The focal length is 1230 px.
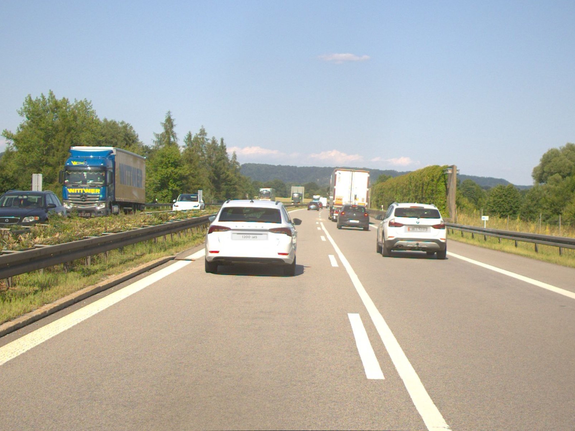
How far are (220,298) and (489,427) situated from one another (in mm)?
10046

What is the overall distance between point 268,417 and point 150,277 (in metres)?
13.6

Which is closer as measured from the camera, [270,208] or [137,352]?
[137,352]

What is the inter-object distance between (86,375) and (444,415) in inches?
127

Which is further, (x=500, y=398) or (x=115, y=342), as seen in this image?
(x=115, y=342)

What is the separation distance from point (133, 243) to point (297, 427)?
17.0 m

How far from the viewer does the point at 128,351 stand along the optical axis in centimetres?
1182

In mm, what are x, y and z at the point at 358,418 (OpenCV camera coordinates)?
(492, 1394, 8496)

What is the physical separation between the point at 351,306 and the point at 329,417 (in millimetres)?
8603

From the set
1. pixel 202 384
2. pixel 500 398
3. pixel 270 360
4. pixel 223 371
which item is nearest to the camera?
pixel 500 398

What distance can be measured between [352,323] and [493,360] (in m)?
3.39

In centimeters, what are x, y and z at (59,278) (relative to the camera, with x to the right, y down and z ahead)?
(-331, 90, 1789)

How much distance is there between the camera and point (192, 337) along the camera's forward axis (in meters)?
13.3

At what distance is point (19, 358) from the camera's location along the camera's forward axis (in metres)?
11.3

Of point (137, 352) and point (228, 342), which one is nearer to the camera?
point (137, 352)

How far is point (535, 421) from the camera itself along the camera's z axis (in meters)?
8.49

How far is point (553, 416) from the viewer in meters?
8.70

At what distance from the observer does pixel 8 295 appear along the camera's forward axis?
49.6 ft

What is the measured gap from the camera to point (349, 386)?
389 inches

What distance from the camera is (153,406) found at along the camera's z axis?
8828 millimetres

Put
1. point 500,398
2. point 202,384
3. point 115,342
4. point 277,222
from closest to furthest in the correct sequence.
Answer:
point 500,398 → point 202,384 → point 115,342 → point 277,222

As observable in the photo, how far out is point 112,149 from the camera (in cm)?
7072

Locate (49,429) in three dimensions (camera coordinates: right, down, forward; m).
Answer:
(-1.54, 1.37, 7.97)
